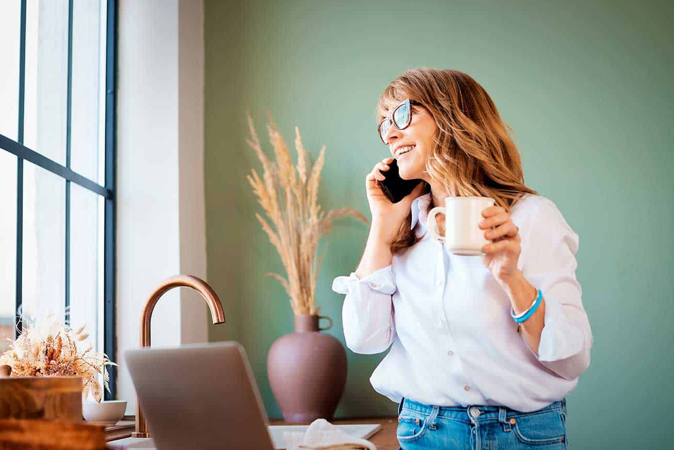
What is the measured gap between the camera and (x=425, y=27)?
10.5 ft

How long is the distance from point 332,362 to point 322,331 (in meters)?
0.45

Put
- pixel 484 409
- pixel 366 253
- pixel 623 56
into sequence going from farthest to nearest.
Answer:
pixel 623 56, pixel 366 253, pixel 484 409

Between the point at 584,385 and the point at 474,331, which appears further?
the point at 584,385

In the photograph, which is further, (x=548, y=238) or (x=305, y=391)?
(x=305, y=391)

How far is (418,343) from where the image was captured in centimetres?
176

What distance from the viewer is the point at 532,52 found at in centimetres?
311

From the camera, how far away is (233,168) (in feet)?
10.6

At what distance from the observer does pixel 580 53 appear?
10.1 ft

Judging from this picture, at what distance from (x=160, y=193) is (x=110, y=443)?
1.47m

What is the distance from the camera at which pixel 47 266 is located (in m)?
2.55

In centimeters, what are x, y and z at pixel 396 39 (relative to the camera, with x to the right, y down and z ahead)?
(25, -78, 321)

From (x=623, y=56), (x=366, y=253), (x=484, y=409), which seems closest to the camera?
(x=484, y=409)

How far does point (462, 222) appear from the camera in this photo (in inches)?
57.0

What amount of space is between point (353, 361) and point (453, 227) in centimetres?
170

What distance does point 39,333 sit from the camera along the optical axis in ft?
6.40

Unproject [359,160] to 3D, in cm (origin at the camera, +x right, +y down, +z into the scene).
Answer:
(9, -27, 316)

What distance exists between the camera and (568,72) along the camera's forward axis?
3085mm

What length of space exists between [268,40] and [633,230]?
1.70 m

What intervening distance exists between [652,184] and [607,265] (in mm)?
370

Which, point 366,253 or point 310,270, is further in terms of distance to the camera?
point 310,270

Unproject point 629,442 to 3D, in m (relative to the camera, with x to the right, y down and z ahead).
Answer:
(1.13, 0.84, 2.87)

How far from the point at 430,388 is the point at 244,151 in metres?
1.81
